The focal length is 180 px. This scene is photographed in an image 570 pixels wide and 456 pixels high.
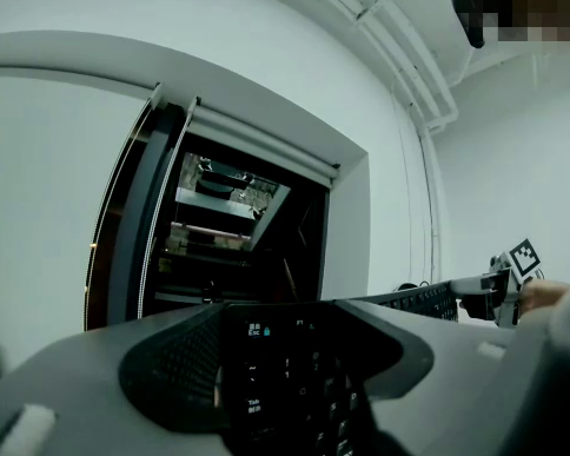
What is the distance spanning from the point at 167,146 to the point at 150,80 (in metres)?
0.24

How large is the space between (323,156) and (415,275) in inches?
35.93

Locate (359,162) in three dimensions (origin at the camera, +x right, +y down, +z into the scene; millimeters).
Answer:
(346, -302, 755)

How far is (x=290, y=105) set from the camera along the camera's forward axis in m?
0.53

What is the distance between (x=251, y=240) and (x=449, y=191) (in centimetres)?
195.0

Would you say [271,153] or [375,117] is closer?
[271,153]

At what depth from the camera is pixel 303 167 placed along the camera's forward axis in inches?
30.53

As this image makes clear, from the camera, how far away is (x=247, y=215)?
174.2 cm

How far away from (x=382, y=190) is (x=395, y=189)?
0.570 feet

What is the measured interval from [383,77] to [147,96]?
67.92 inches

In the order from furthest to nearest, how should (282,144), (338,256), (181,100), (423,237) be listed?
(423,237) > (338,256) > (282,144) > (181,100)

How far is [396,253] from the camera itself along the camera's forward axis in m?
0.80

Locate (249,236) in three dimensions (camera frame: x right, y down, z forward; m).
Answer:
(-0.365, 0.085, 1.787)

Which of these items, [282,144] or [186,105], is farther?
[282,144]

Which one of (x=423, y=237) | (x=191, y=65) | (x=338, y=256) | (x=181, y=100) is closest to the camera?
(x=191, y=65)

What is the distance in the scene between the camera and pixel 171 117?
19.38 inches

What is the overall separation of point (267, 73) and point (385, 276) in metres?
0.91

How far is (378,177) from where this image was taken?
75.9 cm

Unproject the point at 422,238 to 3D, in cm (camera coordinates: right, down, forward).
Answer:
(97.0, 8.5, 108.4)

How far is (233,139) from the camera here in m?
0.60

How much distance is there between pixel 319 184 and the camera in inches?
33.09

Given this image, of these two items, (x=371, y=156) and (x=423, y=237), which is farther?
(x=423, y=237)

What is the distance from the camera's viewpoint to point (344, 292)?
70.7 centimetres
